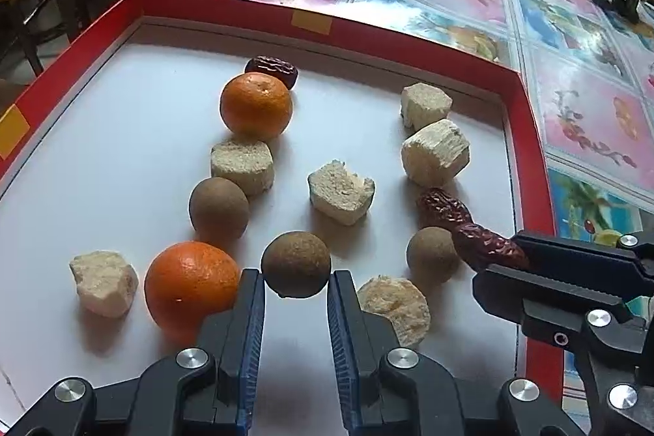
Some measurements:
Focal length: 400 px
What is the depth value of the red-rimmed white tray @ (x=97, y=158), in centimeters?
It's roughly 18.5cm from the lens.
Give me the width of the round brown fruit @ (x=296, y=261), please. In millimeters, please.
About 21mm.
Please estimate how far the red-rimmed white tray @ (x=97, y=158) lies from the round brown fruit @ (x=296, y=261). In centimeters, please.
Estimated: 12.6cm.
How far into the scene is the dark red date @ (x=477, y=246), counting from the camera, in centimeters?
Its depth is about 12.8cm.
